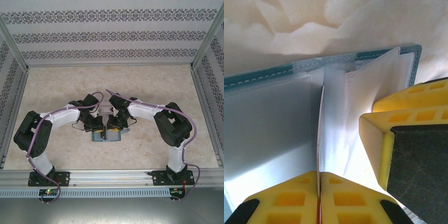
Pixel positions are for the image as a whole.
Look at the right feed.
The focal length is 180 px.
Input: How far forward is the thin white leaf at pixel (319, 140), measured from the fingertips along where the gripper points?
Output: 29 mm
